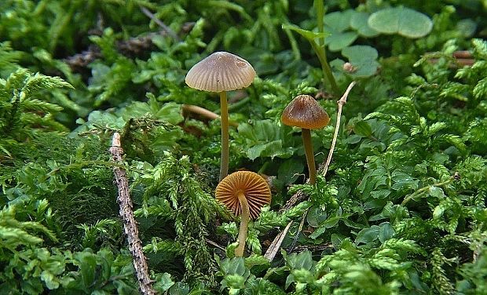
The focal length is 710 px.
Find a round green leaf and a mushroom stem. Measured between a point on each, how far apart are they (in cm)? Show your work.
Round green leaf: pixel (400, 22), depth: about 22.8 cm
Mushroom stem: pixel (224, 136), depth: about 18.7 cm
Gap in the image plane: about 6.7 cm
Depth gap = 22.8 - 18.7 = 4.1 cm
Total distance = sqrt(gap in the image plane^2 + depth gap^2) = sqrt(6.7^2 + 4.1^2) = 7.9 cm
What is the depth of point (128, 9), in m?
0.252
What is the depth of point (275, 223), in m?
0.172
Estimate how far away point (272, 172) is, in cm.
19.8
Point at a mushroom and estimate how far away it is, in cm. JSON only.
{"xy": [221, 81], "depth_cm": 17.4}
